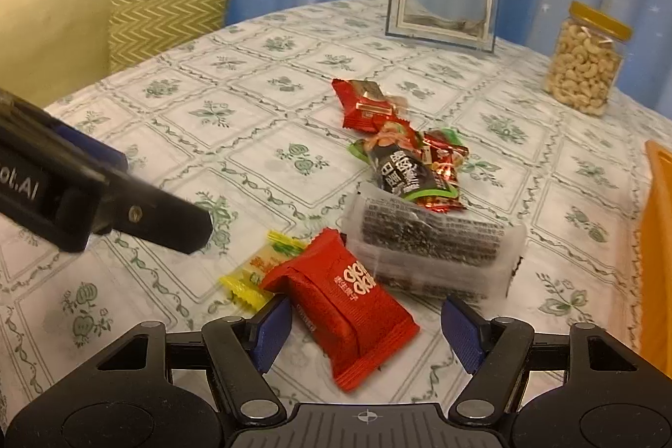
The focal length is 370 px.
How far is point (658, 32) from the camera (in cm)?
51.5
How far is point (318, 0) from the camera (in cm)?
89.3
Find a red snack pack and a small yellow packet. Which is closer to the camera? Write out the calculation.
Red snack pack: pixel (358, 324), depth ≈ 14.1 cm
Small yellow packet: pixel (281, 248), depth ≈ 18.4 cm
Compare the depths: 14.1 < 18.4
Answer: red snack pack
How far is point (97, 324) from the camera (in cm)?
14.0
